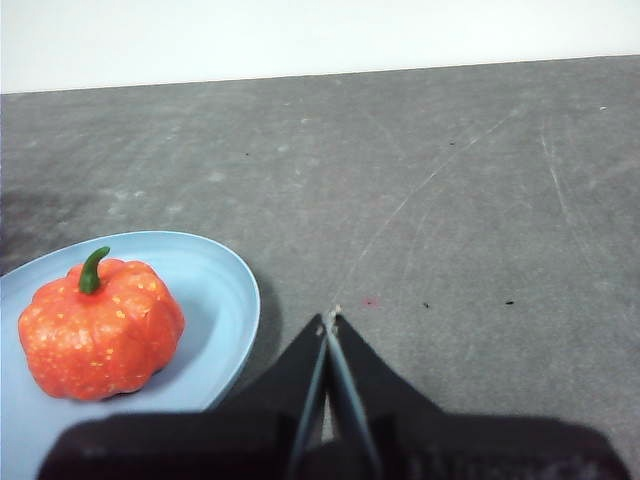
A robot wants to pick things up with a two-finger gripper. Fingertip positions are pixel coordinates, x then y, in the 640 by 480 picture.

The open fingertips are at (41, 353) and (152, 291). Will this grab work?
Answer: No

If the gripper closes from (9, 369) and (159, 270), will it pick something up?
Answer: Yes

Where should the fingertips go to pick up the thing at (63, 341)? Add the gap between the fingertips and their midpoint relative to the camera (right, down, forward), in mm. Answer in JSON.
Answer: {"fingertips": [[9, 364], [179, 282]], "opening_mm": 90, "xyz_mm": [-123, 44, 245]}

